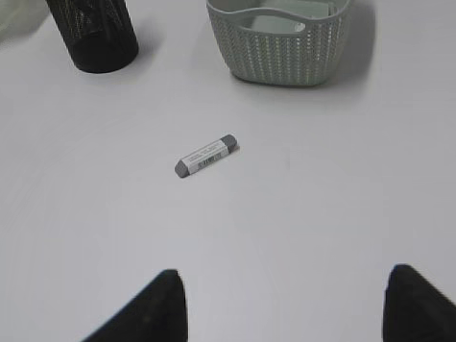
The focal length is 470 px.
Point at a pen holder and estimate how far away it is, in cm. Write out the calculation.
Pixel: (92, 20)
Edge pixels: (62, 37), (128, 15)
Span in pixels = √((128 - 62)² + (37 - 15)²) = 70 px
Real span ≈ 7.4 cm
Distance = focal length × real span / span in pixels = 470 × 7.4 / 70 = 49.7 cm
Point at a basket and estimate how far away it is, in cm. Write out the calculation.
Pixel: (277, 37)
Edge pixels: (216, 39), (346, 39)
Span in pixels = 346 - 216 = 130 px
Real span ≈ 13.4 cm
Distance = focal length × real span / span in pixels = 470 × 13.4 / 130 = 48.4 cm
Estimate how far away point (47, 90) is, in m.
0.523
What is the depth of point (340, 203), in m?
0.416
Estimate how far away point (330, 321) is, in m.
0.348
